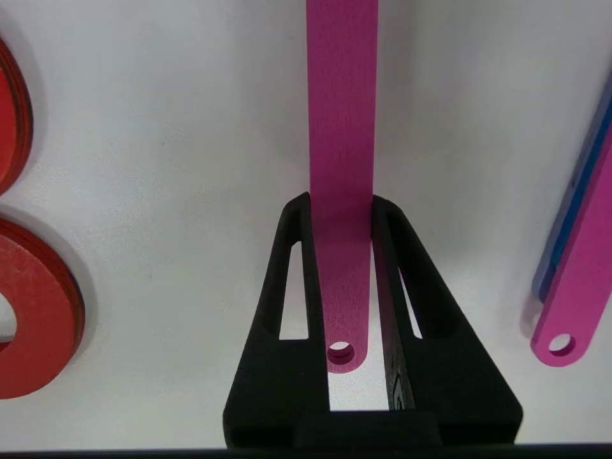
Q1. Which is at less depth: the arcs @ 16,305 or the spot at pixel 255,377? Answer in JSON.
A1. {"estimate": "spot at pixel 255,377"}

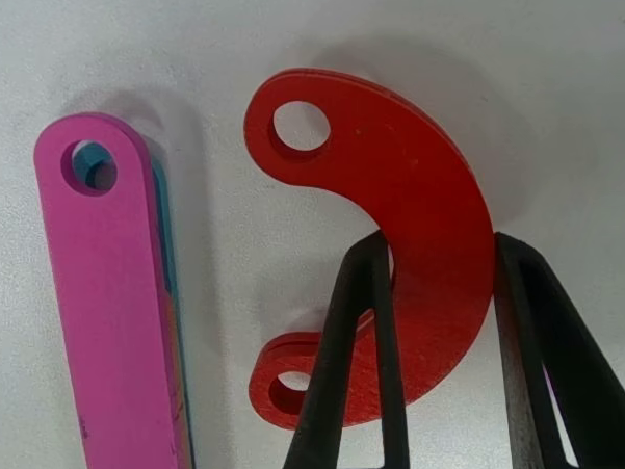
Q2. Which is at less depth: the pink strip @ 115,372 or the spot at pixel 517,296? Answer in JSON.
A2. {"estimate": "spot at pixel 517,296"}

